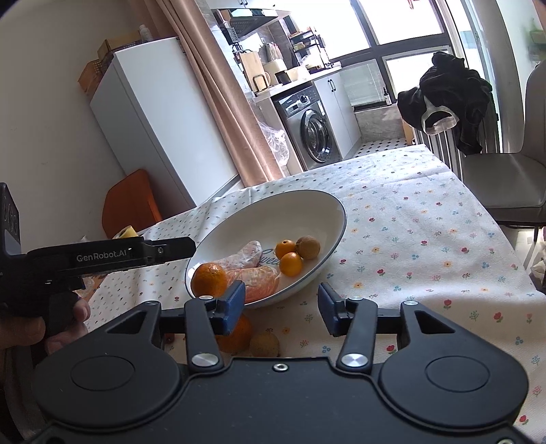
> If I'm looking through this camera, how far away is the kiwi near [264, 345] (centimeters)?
approximately 19.2 centimeters
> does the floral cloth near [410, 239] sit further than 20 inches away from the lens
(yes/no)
no
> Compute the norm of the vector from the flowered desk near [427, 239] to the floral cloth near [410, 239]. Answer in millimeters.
approximately 19 millimeters
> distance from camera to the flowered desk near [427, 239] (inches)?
approximately 9.1 inches
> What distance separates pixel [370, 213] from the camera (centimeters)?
approximately 30.8 centimeters
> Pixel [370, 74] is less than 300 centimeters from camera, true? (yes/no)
yes
